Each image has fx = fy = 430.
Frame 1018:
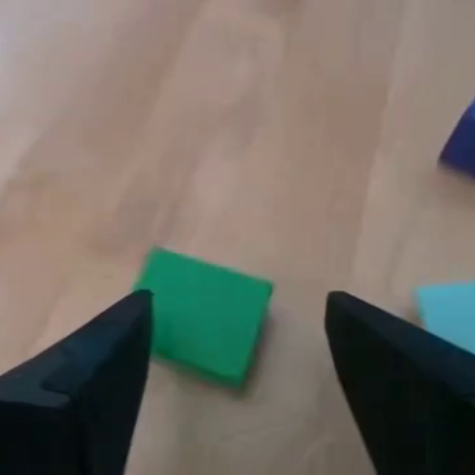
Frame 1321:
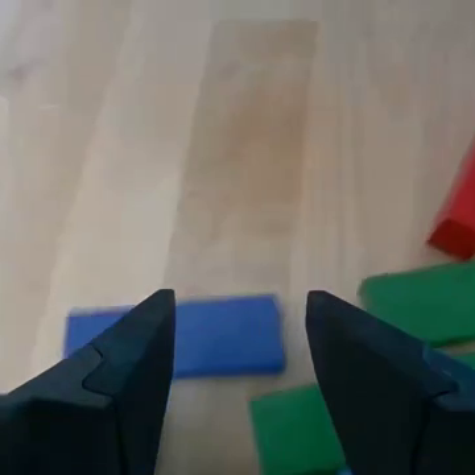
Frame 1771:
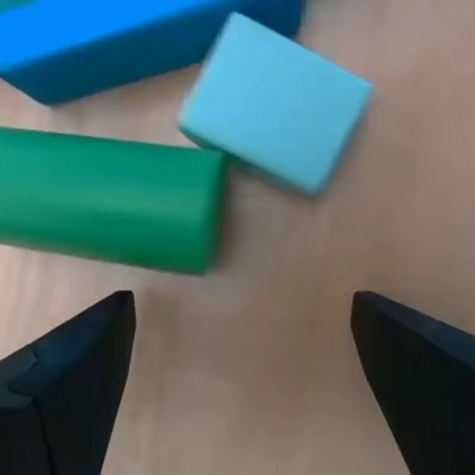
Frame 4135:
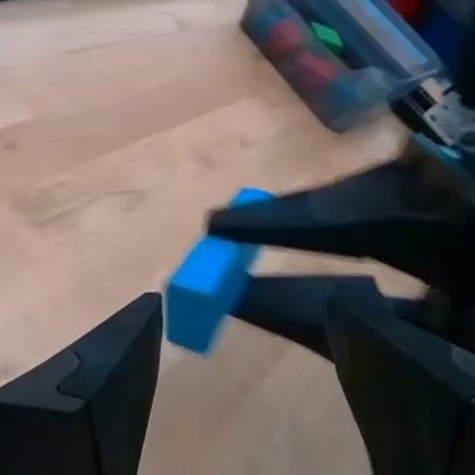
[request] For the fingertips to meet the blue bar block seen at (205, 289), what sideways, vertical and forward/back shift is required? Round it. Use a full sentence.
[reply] Shift 1 cm to the left, 0 cm up and 1 cm forward.
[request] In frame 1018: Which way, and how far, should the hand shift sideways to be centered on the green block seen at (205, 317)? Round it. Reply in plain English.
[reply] Roughly 1 cm to the left for the green block seen at (205, 317).
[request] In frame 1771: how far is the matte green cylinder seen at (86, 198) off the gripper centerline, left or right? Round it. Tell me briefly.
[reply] About 4 cm to the left.
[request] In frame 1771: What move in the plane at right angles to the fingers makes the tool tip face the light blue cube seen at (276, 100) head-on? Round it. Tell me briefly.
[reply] That's 1 cm to the right and 5 cm up.
